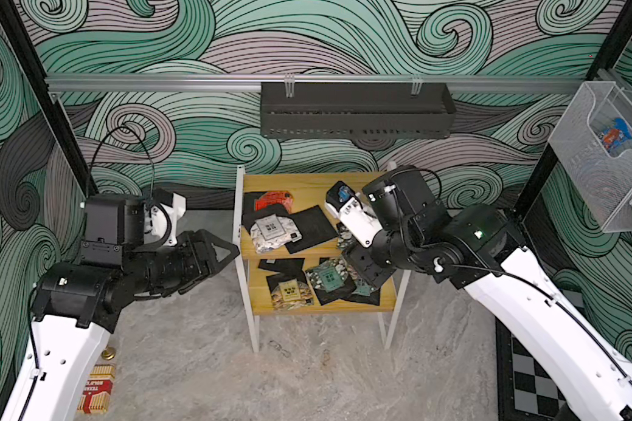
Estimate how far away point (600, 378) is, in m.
0.418
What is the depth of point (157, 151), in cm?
113.2
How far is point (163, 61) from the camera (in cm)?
95.5
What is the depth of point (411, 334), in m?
0.994
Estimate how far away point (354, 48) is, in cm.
93.8
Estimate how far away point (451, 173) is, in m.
1.191
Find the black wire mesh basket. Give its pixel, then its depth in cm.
(295, 110), 97.1 cm
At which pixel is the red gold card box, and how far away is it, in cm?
(97, 386), 89.0 cm
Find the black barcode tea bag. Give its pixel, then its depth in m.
(287, 272), 0.901 m
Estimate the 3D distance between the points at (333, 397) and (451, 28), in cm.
79.0
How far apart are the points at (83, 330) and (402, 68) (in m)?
0.844
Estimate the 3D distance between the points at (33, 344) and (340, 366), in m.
0.644
